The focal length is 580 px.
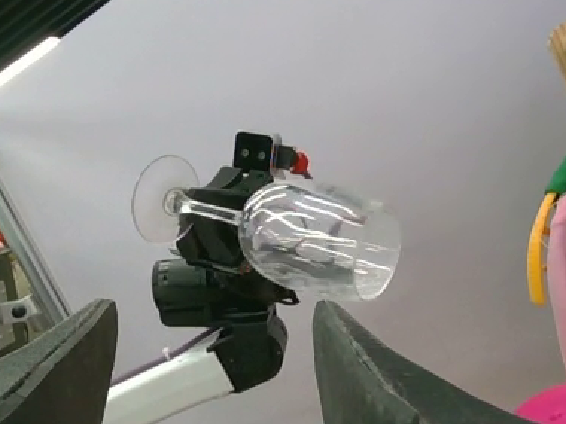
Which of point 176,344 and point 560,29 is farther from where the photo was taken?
point 176,344

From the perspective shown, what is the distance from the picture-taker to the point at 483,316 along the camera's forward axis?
32.81 inches

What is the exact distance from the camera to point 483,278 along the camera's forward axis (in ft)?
2.704

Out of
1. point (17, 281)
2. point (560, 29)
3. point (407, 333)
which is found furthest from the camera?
point (17, 281)

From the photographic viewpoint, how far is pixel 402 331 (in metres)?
0.863

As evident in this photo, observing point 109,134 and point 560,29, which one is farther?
point 109,134

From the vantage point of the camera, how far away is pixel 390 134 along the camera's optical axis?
814 mm

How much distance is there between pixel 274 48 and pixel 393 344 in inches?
18.31

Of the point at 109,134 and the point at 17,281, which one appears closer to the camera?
the point at 109,134

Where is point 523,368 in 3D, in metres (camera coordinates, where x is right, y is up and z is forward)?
(0.340, -0.222, 0.835)

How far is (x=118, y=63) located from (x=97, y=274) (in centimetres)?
34.8

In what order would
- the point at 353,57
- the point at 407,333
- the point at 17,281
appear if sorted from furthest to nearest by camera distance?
the point at 17,281 > the point at 407,333 > the point at 353,57

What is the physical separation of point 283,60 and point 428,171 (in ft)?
0.832

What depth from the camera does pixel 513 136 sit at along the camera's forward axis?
0.782m

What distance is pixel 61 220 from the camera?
3.125 ft

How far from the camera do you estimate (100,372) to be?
5.05 inches

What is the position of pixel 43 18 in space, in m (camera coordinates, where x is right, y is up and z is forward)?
(-1.381, 1.118, 3.286)

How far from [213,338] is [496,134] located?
1.519 feet

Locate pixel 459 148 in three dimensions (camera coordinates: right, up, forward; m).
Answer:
(0.235, 0.085, 0.799)

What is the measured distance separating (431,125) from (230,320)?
0.404 metres

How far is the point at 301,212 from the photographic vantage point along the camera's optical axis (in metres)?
0.342

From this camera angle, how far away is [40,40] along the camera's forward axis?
351.3 centimetres

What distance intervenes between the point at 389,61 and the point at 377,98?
5.1 centimetres
